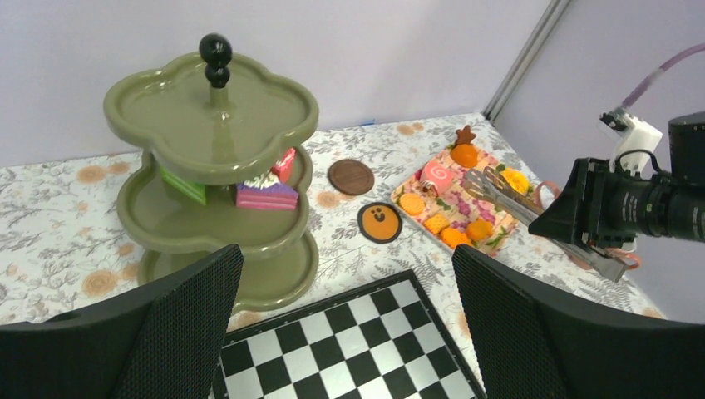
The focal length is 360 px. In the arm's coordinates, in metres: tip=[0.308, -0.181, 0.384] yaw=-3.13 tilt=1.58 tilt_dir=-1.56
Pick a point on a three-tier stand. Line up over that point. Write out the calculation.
Three-tier stand: pixel (212, 125)
Spot straight below the gripper: below the image
Offset right in the image: about -0.115 m
Offset up in the image: about 0.206 m
Image right, in the arm's axes = (cos(yaw), sin(yaw)) = (cos(-3.13), sin(-3.13)) = (-1.000, -0.012)
Image up, in the arm's axes = (-sin(yaw), cos(yaw)) = (0.012, -1.000)
Move = offset right * image right + offset up * image up = -0.115 * (-1.000, -0.012) + 0.206 * (0.012, -1.000) = (0.117, -0.205) m
New position = tip + move = (0.308, -0.181) + (0.117, -0.205) = (0.425, -0.386) m
Distance to move = sqrt(0.117^2 + (-0.205)^2) = 0.236 m
Lined up before moving (within 0.02 m)? 0.236 >= 0.02, so no
